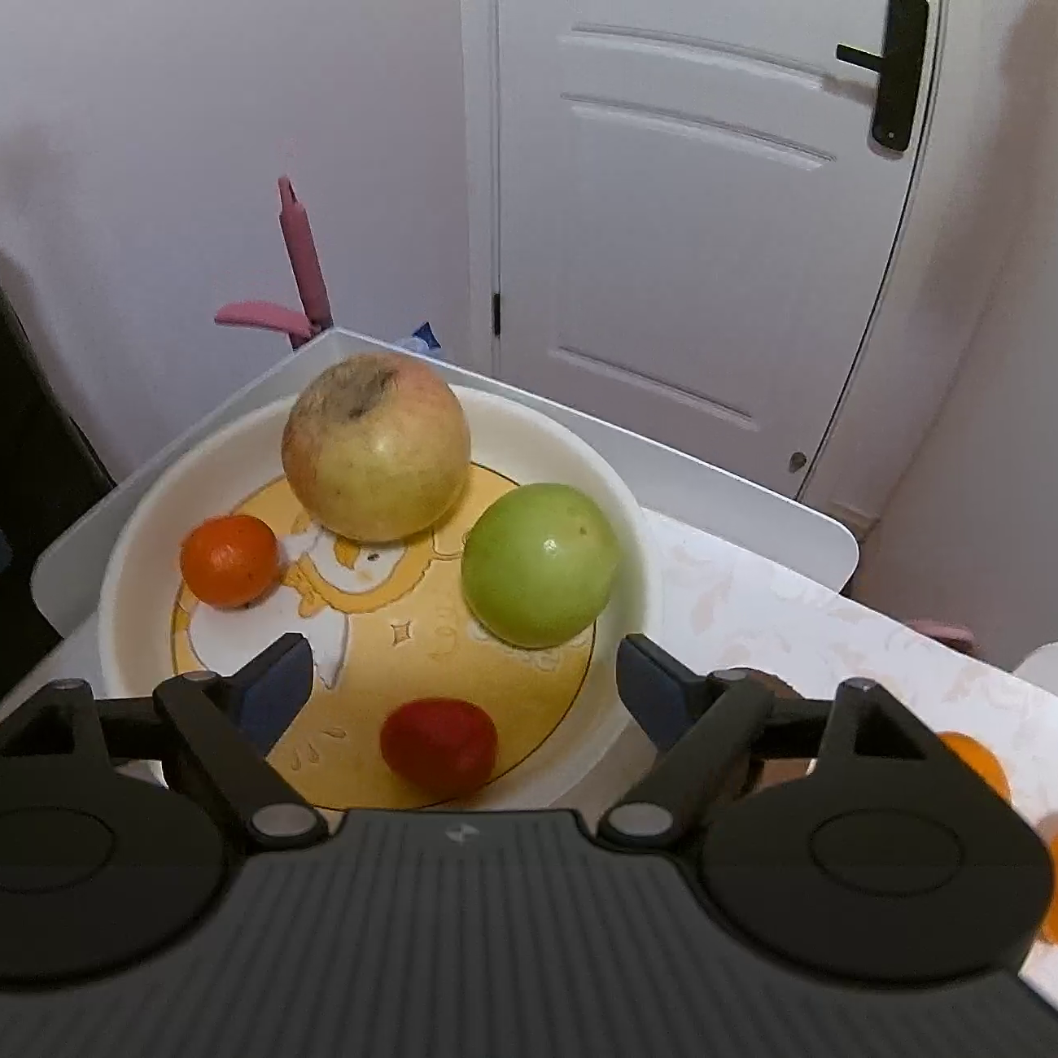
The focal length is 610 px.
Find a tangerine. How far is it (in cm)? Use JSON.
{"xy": [231, 561], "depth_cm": 20.9}
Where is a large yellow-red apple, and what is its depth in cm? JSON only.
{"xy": [374, 448], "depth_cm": 20.6}
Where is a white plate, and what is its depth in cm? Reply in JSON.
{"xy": [125, 587], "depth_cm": 20.4}
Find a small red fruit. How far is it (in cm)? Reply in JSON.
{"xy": [438, 748], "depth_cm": 16.7}
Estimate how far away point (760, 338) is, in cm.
102.0
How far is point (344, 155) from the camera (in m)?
0.837
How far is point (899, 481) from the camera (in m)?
1.014
